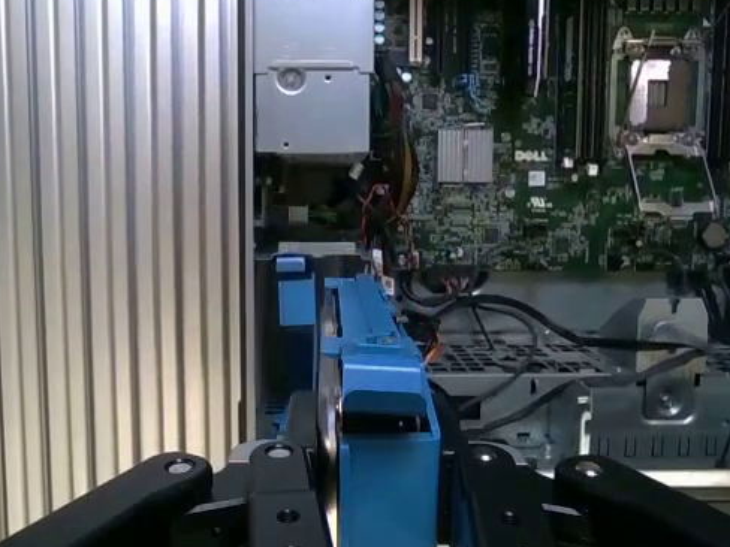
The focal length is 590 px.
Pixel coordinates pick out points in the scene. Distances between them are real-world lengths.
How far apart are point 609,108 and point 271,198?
0.292 metres

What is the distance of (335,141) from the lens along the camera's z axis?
32.4 centimetres

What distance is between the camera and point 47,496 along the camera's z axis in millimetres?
499

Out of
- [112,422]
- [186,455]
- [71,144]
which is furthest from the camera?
[112,422]

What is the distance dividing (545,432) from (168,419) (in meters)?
0.303

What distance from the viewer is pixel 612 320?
45.4cm

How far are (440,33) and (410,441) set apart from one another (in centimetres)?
40.2

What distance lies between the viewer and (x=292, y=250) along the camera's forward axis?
1.108 feet

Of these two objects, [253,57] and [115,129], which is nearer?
[253,57]

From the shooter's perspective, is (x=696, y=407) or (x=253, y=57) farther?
(x=696, y=407)

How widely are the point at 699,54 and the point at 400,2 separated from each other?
24.4 centimetres

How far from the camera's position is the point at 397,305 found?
485 mm

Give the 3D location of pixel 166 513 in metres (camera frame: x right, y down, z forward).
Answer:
(-0.034, 0.041, 0.099)

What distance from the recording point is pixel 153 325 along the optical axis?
1.603 ft

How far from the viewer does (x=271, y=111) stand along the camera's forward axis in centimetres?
31.8

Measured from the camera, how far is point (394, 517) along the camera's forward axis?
126 mm

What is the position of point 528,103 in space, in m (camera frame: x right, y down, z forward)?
(0.130, -0.136, 0.475)

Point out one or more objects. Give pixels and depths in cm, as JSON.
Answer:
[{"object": "disk", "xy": [379, 362], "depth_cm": 13.3}]
